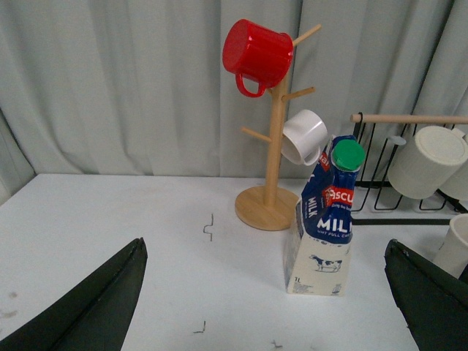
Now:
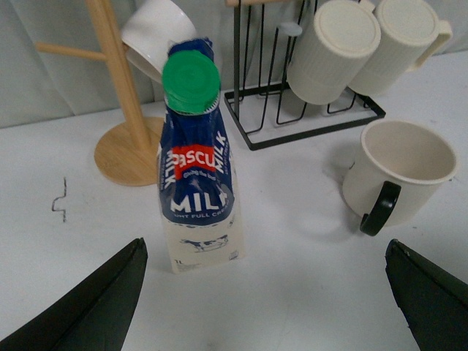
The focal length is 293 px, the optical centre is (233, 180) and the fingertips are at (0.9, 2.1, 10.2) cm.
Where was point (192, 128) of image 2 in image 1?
[344, 178]
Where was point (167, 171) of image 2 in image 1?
[310, 209]
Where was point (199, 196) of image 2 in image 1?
[337, 221]
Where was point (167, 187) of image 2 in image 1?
[310, 217]
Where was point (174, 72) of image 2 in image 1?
[342, 147]
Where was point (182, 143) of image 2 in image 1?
[336, 185]
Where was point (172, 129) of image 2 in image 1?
[333, 176]
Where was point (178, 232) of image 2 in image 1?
[312, 247]
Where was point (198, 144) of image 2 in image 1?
[344, 188]
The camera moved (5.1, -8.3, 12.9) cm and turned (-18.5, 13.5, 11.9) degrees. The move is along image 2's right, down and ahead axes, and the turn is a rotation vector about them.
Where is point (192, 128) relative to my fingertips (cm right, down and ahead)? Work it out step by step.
In image 1: (344, 178)
Lens distortion: small
With the camera's turn undone = (344, 178) rotated by (18.5, -13.5, -11.9) degrees = (262, 67)
Parallax in x = 262 − 192 = 70 px
Pixels from centre = 262 − 233 = 29 px
Depth = (focal length × move right − pixels from centre × move ahead) / parallax = (293 × 5.1 − 29 × 12.9) / 70 = (1494.3 − 374.1) / 70 = 1120.2 / 70 = 16.0 cm
Right of the camera = (x − centre x) × depth / focal length = (192 − 233) × 16.0 / 293 = -2.2 cm
Down from the camera = (y − centre y) × depth / focal length = (128 − 180) × 16.0 / 293 = -2.8 cm
From the fingertips = (right, down, depth) − fingertips = (-2.2, -2.8, 16.0) − (0.9, 2.1, 10.2) = (-3.1, -4.9, 5.8) cm
Would the fingertips close on that exact spot? no
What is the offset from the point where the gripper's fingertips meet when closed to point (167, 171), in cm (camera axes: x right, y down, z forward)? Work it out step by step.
In image 1: (310, 209)
Lens distortion: small
With the camera's turn undone = (310, 209) rotated by (18.5, -13.5, -11.9) degrees = (235, 105)
Parallax in x = 235 − 167 = 68 px
Pixels from centre = 235 − 233 = 2 px
Depth = (focal length × move right − pixels from centre × move ahead) / parallax = (293 × 5.1 − 2 × 12.9) / 68 = (1494.3 − 25.8) / 68 = 1468.5 / 68 = 21.6 cm
Right of the camera = (x − centre x) × depth / focal length = (167 − 233) × 21.6 / 293 = -4.9 cm
Down from the camera = (y − centre y) × depth / focal length = (171 − 180) × 21.6 / 293 = -0.7 cm
From the fingertips = (right, down, depth) − fingertips = (-4.9, -0.7, 21.6) − (0.9, 2.1, 10.2) = (-5.8, -2.8, 11.4) cm
Would the fingertips close on that exact spot? no
